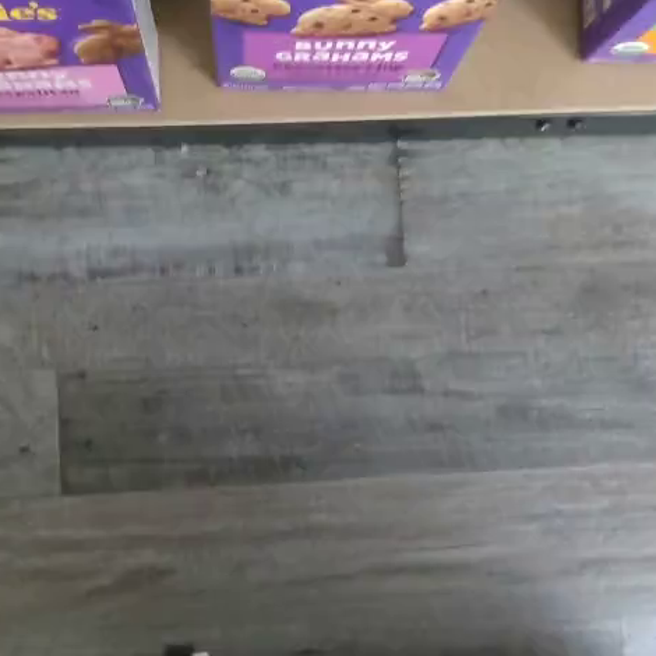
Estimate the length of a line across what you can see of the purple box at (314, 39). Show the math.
Real span ≈ 13.5 cm
Opposite edges: (215, 39), (473, 39)
Span in pixels = 473 - 215 = 258 px
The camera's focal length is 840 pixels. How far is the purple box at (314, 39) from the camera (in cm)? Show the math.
Depth = focal length · real span / span in pixels = 840 · 13.5 / 258 = 44.0 cm
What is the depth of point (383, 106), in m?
0.521
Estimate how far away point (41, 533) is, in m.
0.563
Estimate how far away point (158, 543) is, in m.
0.562
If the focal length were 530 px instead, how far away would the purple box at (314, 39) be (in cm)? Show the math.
Depth = focal length · real span / span in pixels = 530 · 13.5 / 258 = 27.7 cm
